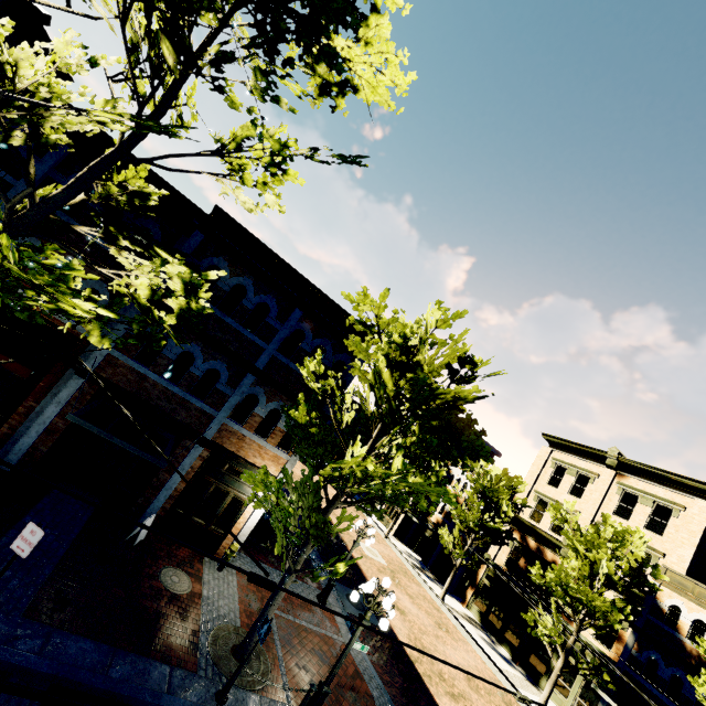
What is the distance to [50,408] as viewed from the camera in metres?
10.2

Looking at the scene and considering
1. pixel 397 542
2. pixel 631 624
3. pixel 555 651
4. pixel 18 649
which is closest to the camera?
pixel 18 649

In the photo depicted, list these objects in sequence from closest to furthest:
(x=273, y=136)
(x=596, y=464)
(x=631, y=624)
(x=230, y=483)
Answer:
(x=273, y=136), (x=230, y=483), (x=631, y=624), (x=596, y=464)

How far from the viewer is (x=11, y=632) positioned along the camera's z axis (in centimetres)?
629

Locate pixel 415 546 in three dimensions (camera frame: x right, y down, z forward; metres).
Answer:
(5.90, 18.34, 33.44)

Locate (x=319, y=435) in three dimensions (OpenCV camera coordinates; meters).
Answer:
(-0.98, 2.40, 10.30)

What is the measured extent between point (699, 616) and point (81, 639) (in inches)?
1005

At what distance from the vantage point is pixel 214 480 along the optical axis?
12.1m

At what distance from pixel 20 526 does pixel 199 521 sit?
15.6 feet

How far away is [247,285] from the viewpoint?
12000mm

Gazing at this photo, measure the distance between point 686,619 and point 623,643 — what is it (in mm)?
3597

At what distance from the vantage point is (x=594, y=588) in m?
19.5

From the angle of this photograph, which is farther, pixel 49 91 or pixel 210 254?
pixel 210 254

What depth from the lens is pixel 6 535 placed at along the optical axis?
7.99m

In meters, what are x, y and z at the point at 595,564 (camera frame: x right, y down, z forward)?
(12.28, 10.72, 17.91)

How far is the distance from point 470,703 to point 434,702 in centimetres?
292

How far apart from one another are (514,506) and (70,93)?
30532 millimetres

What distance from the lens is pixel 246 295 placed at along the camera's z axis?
1202 centimetres

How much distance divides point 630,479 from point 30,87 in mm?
32809

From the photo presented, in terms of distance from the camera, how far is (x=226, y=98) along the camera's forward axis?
7.20m

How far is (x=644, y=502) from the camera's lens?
22156 millimetres

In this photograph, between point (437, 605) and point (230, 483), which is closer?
point (230, 483)
